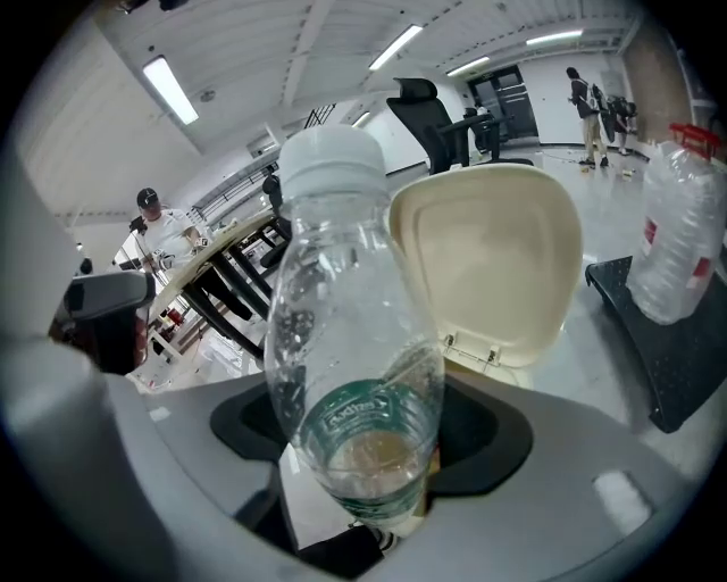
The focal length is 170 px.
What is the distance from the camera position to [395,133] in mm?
4333

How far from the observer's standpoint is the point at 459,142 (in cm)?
56.4

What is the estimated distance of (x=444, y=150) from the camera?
0.770 m

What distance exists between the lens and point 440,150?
2.508 feet

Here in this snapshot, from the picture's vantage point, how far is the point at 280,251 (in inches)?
56.29

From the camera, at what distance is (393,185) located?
4272 mm

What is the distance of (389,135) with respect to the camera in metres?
4.526

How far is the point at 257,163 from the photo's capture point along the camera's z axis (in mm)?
2346

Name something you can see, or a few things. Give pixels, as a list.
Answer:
- clear plastic bottle (353, 341)

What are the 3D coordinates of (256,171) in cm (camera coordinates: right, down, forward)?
(-216.7, -221.9, 257.5)
